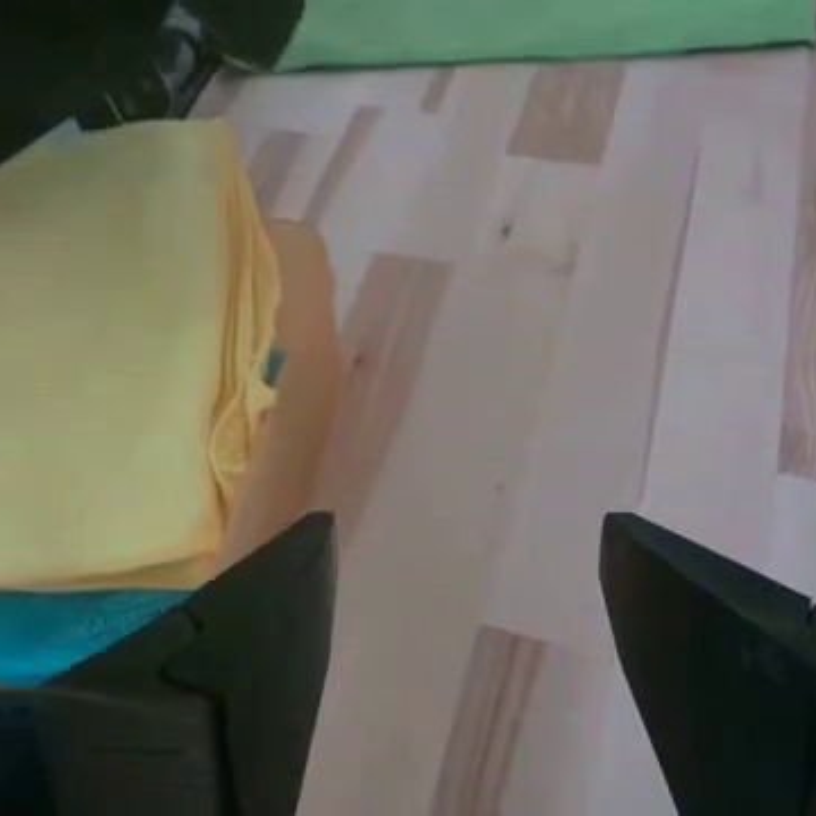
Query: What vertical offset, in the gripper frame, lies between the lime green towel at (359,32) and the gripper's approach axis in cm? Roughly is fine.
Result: Up: 11 cm
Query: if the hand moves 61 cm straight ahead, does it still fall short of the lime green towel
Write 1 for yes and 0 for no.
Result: 0
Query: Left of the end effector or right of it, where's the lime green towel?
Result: Left
